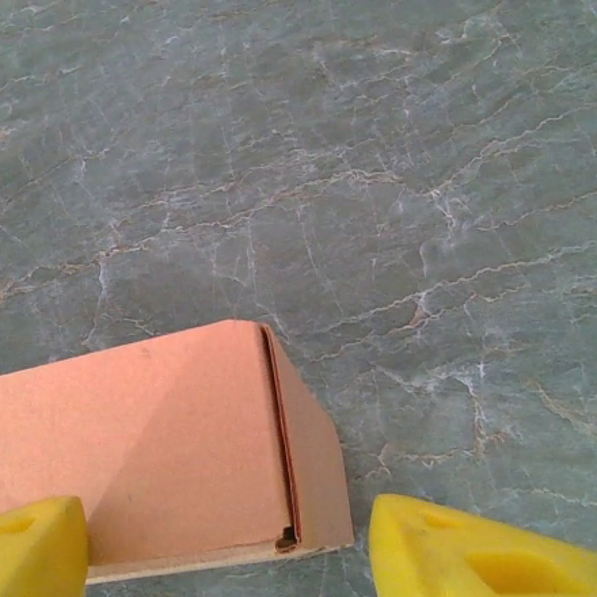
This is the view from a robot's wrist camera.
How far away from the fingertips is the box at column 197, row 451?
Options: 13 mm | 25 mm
13 mm
